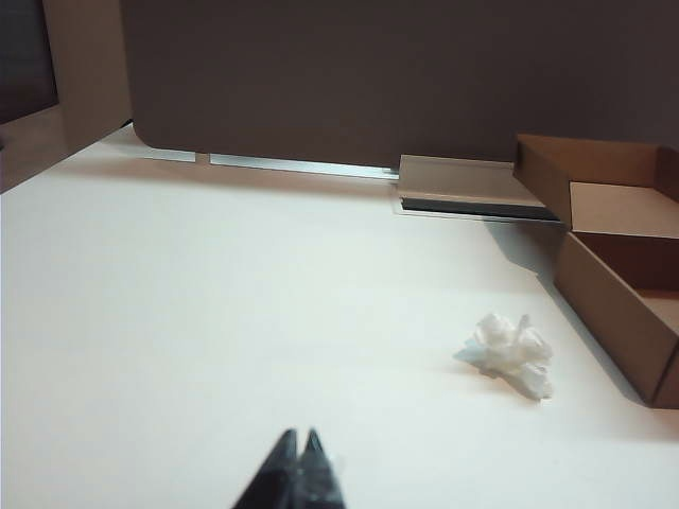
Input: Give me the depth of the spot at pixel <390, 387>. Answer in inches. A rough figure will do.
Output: The depth is 14in.
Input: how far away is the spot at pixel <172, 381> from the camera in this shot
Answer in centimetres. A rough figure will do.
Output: 34cm from the camera.
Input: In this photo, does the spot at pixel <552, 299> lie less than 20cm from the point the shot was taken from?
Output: nope
